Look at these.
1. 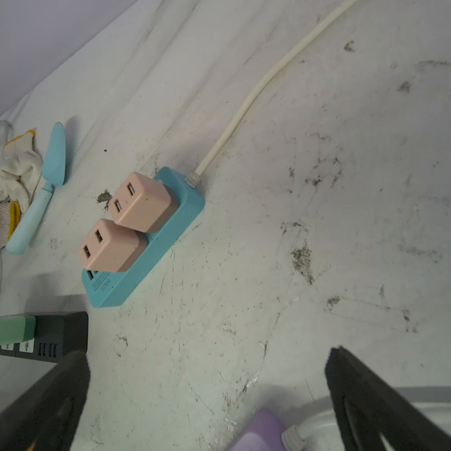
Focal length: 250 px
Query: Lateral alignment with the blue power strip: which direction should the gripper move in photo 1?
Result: left
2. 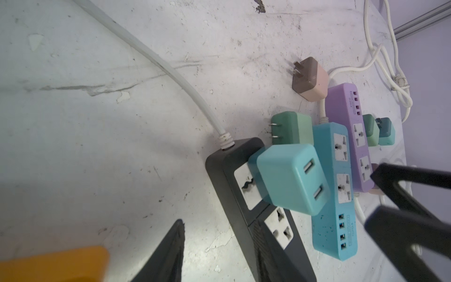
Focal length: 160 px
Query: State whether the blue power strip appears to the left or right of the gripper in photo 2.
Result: right
